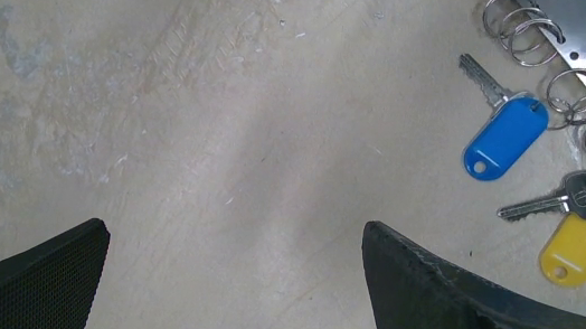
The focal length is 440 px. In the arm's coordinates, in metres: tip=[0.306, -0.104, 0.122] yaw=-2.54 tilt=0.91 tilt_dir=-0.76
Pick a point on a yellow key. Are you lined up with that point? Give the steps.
Yellow key: pixel (579, 244)
Spot straight below the gripper: (288, 211)
Gap right in the image ≈ 0.147 m
Gap up in the image ≈ -0.014 m
Image right, in the arm's axes = (cos(yaw), sin(yaw)) = (cos(-2.54), sin(-2.54)) = (-0.824, -0.566)
Image up, in the arm's axes = (-sin(yaw), cos(yaw)) = (0.566, -0.824)
Move = gap right · image right + gap up · image up = 0.147 · (-0.824, -0.566) + (-0.014) · (0.566, -0.824) = (-0.129, -0.072) m
New position = tip + move = (0.306, -0.104) + (-0.129, -0.072) = (0.177, -0.176) m
Distance to move = √((-0.129)² + (-0.072)²) = 0.148 m
Lined up (within 0.02 m)? 0.148 ≥ 0.02, so no
